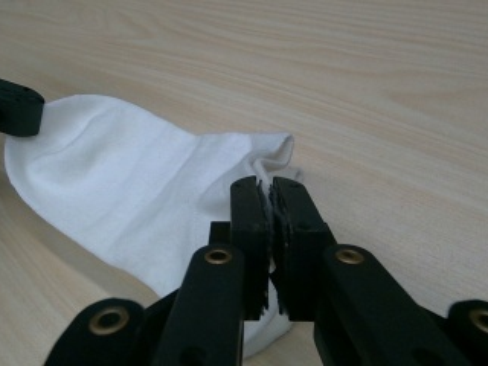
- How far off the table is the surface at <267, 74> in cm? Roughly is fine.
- ~0 cm
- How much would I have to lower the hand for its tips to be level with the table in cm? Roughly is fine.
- ~6 cm
